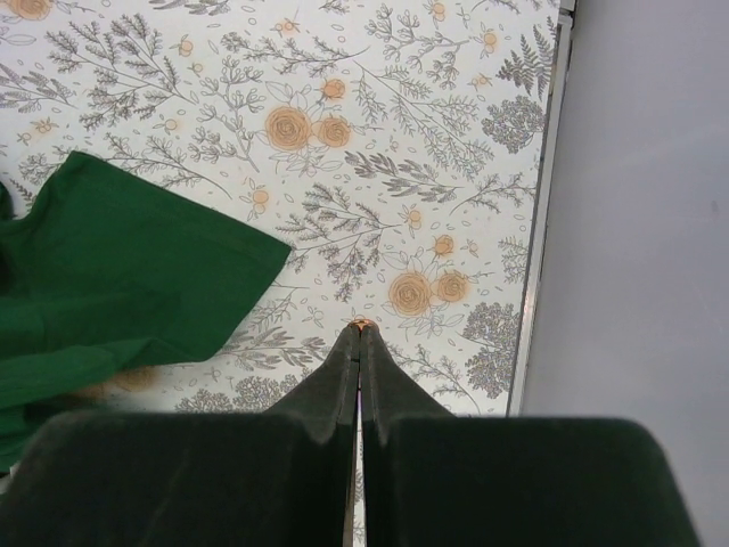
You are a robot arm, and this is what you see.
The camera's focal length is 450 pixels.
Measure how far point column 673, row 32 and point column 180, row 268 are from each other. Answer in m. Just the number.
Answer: 0.445
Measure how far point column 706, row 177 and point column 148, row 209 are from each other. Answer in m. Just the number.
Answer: 0.420
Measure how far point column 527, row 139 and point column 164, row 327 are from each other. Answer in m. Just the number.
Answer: 0.376
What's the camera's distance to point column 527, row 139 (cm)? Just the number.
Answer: 43.9
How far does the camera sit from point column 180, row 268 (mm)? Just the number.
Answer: 367
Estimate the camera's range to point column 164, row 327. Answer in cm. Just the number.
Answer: 36.1
